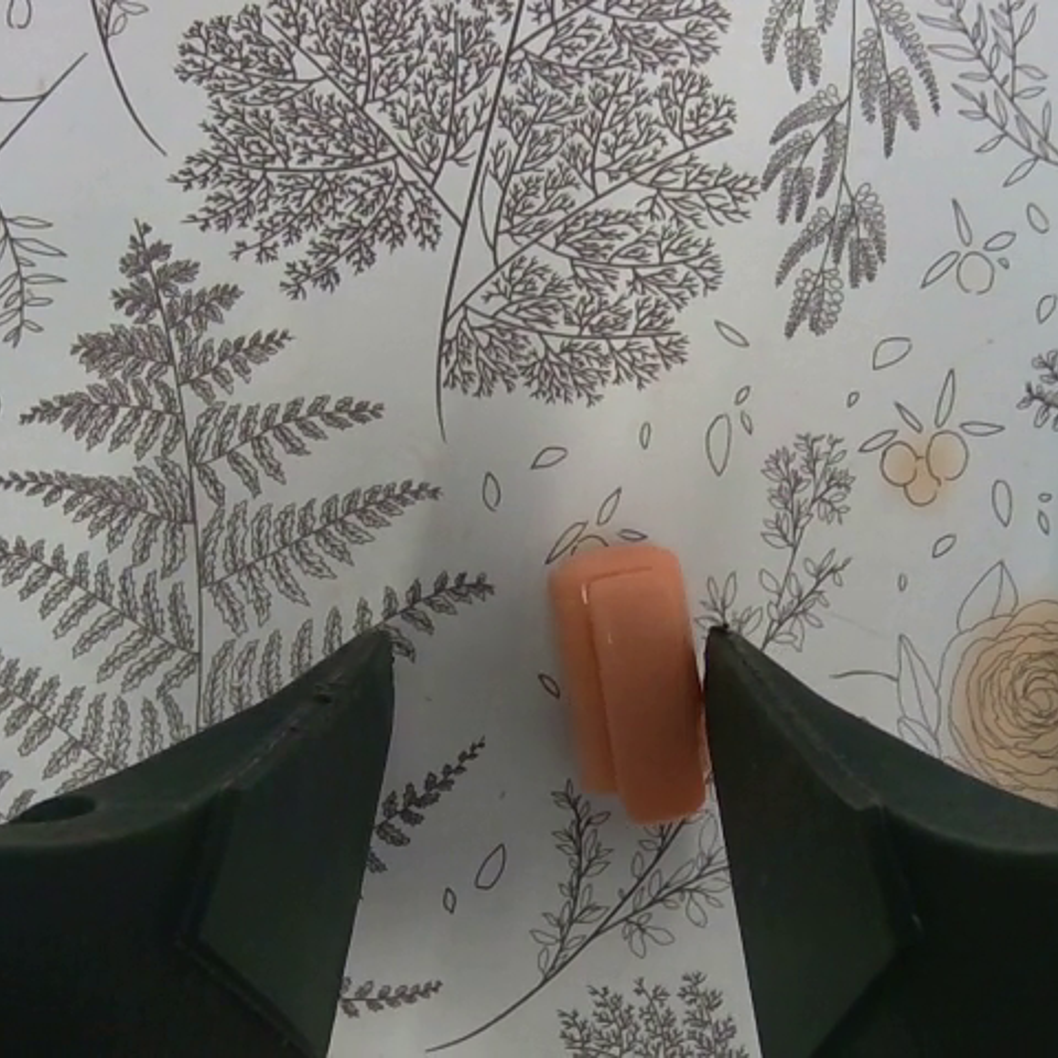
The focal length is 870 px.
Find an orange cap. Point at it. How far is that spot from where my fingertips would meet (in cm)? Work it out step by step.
Where the fingertips would meet: at (548, 650), depth ≈ 14.9 cm
Orange cap: at (627, 679), depth ≈ 13.9 cm
Forward = object depth − fingertip depth = 13.9 − 14.9 = -1.0 cm
Right of the fingertips ≈ 1.3 cm
Down from the fingertips ≈ 0.4 cm
Straight-line distance = √(forward² + right² + down²) = √((-1.0)² + 1.3² + 0.4²) = 1.7 cm
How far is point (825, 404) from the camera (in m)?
0.164
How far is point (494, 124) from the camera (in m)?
0.160
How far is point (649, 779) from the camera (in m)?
0.140
